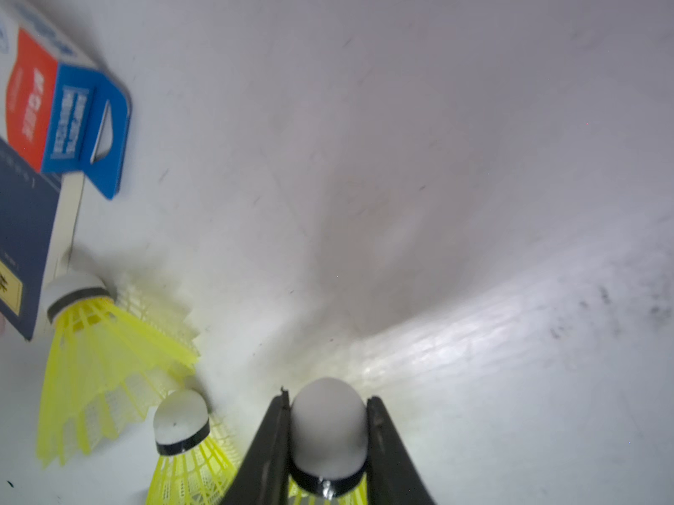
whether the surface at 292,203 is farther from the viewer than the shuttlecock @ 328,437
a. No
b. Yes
b
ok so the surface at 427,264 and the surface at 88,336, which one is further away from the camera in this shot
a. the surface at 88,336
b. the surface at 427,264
a
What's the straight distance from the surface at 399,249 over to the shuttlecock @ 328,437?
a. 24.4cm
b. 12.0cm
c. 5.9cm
c
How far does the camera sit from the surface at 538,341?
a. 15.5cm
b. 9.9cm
b
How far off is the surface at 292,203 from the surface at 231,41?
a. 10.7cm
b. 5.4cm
b
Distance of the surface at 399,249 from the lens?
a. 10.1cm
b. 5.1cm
a
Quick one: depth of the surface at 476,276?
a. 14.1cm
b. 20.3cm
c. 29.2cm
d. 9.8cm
d
